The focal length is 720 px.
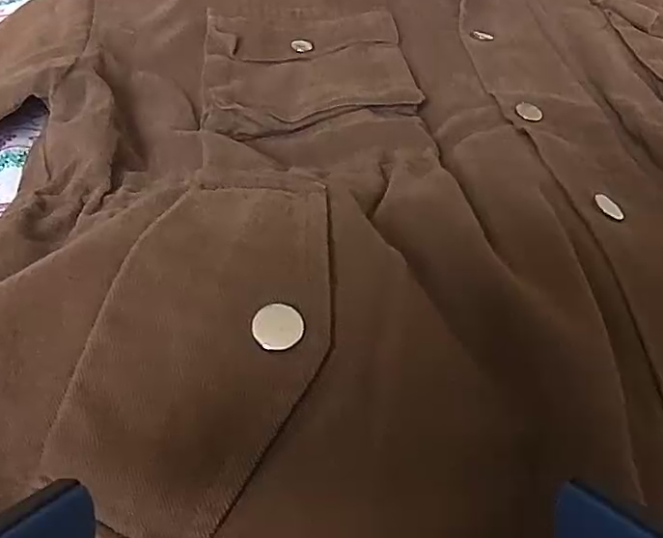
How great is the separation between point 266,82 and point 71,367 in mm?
249

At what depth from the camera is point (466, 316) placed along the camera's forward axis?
200mm

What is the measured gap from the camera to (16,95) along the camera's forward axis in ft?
1.126

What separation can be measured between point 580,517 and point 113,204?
22.8 cm

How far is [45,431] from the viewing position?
0.169 meters

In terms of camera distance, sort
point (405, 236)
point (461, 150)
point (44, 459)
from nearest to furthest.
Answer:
point (44, 459)
point (405, 236)
point (461, 150)

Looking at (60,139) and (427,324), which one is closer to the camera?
(427,324)

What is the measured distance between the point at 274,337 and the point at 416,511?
2.24 inches

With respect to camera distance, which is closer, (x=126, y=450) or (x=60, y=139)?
(x=126, y=450)

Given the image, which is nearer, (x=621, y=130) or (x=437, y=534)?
(x=437, y=534)

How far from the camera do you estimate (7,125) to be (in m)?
0.387

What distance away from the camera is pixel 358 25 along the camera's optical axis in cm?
43.3

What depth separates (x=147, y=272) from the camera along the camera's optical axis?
7.52 inches

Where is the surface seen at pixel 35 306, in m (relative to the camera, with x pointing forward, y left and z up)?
(0.183, 0.080, -0.009)

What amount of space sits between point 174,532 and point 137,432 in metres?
0.027

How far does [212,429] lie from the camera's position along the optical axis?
175mm

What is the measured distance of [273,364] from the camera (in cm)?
18.2

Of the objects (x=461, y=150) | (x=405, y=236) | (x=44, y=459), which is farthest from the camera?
(x=461, y=150)

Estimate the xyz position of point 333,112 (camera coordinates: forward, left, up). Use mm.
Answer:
(352, -1, 78)

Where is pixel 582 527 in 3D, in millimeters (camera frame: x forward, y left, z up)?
(120, -46, -47)

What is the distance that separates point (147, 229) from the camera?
0.678ft

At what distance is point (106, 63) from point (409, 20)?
19.0 cm

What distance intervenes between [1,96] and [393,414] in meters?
0.277
